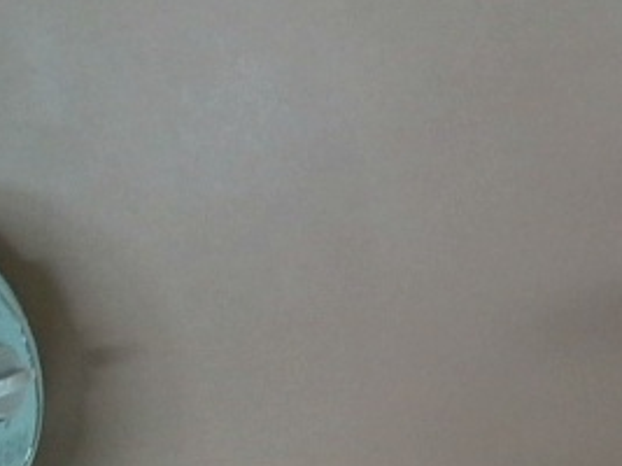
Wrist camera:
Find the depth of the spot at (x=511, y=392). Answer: Maybe 0.555 meters.
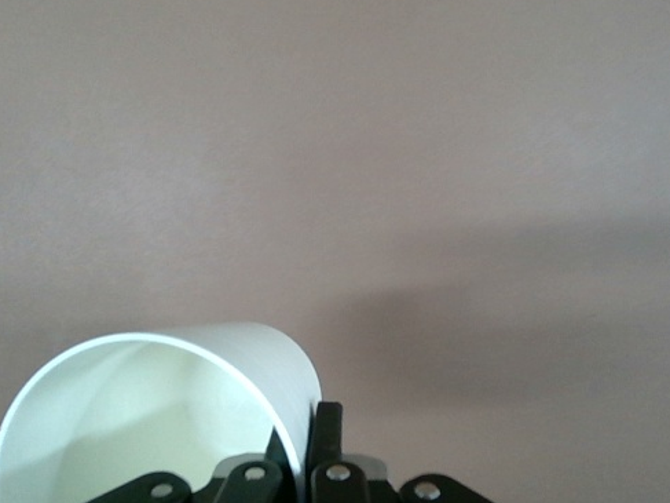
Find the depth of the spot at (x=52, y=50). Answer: Maybe 0.330 meters.
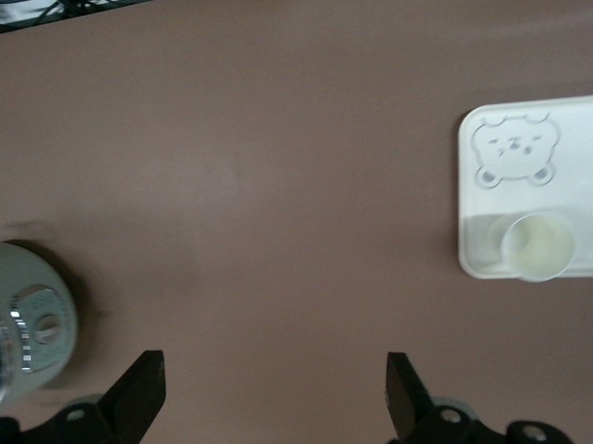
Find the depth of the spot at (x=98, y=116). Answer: Maybe 0.572 meters.
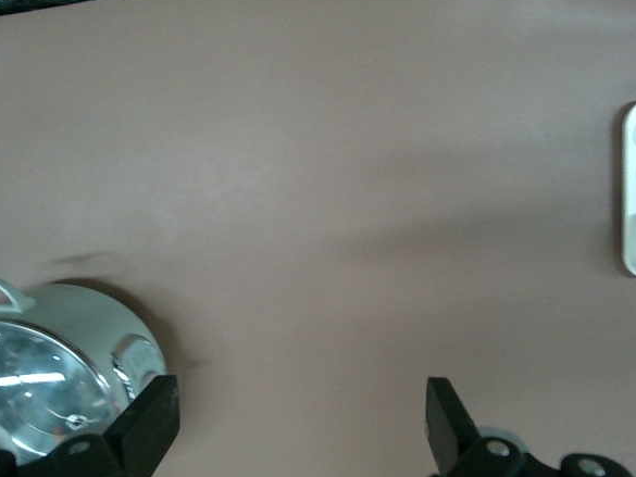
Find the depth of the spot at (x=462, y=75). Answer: Maybe 0.496 meters.
